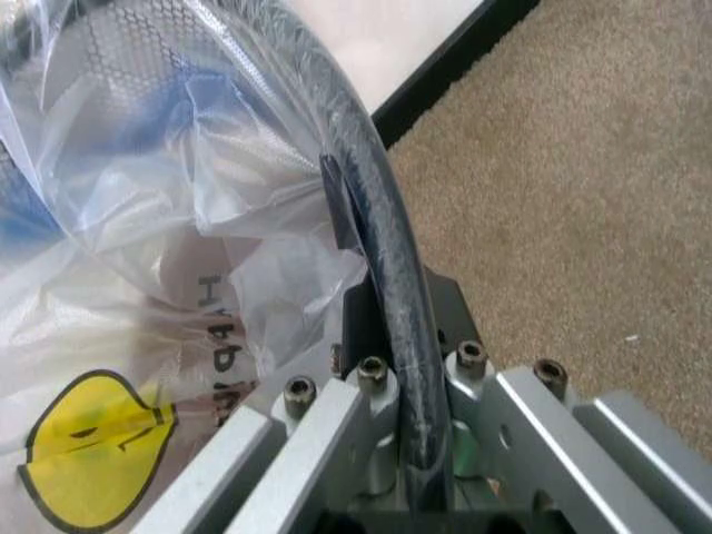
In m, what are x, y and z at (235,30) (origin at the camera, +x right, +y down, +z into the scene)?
(-0.035, -0.055, 0.109)

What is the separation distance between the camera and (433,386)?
83 millimetres

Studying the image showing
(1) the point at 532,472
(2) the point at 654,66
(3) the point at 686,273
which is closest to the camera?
(1) the point at 532,472

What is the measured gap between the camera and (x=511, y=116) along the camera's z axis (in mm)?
415

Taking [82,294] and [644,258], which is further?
[644,258]

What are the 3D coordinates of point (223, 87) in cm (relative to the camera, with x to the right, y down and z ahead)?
(-4.9, -5.2, 13.6)

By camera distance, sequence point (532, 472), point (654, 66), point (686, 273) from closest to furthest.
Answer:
1. point (532, 472)
2. point (686, 273)
3. point (654, 66)

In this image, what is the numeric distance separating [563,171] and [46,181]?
41.2 cm

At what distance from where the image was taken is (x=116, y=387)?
15.4 cm

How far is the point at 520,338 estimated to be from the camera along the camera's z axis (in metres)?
0.347

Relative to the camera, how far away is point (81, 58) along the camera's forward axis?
0.130 m

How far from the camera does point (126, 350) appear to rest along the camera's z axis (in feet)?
0.525

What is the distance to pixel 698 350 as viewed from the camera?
276mm

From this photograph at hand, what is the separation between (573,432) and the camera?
0.214 ft

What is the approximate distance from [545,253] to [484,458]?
32.0 cm

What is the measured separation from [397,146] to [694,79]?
29.7 cm

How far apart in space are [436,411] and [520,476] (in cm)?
1.9

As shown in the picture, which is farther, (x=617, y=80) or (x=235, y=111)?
(x=617, y=80)

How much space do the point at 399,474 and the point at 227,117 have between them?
4.59 inches

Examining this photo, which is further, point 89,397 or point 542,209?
point 542,209

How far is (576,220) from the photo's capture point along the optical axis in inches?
13.75

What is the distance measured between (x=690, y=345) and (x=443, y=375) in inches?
12.30

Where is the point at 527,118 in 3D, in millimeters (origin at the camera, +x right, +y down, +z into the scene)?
(198, -129, 403)
